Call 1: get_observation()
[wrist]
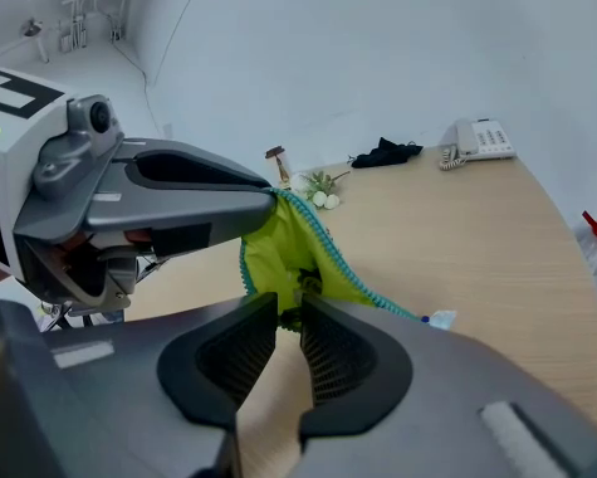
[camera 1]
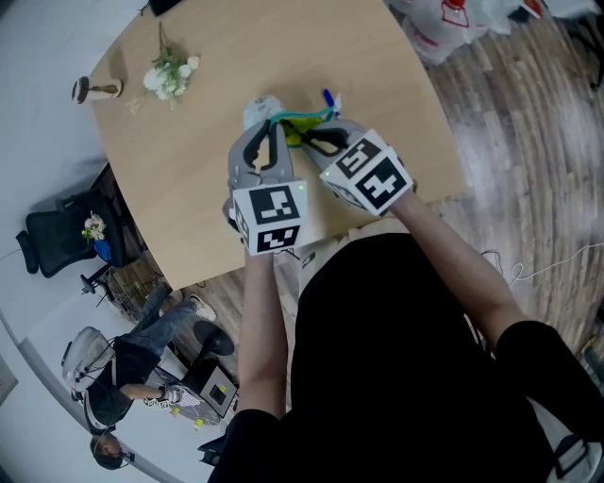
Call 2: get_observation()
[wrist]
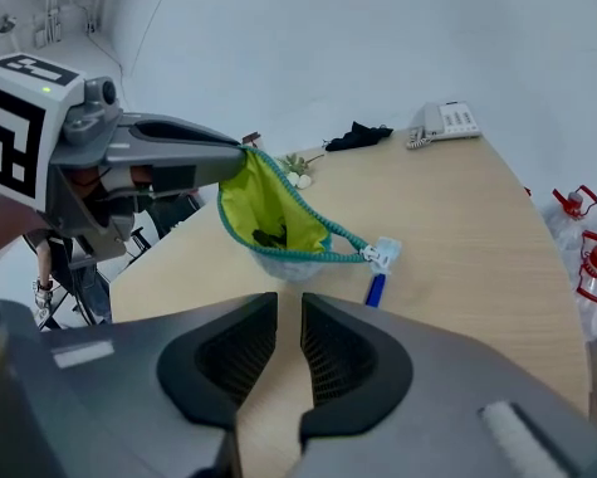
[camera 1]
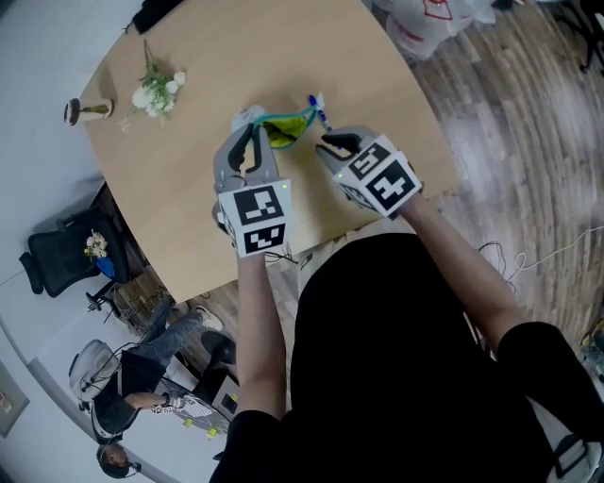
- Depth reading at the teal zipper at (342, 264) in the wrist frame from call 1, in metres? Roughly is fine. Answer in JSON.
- {"estimate_m": 0.10}
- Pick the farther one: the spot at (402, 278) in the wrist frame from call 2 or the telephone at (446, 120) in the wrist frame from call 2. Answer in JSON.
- {"estimate": "telephone at (446, 120) in the wrist frame from call 2"}
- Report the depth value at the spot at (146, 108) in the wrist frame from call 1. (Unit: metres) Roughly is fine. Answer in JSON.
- {"estimate_m": 1.45}
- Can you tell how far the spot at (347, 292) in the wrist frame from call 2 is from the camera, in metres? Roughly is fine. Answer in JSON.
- {"estimate_m": 0.24}
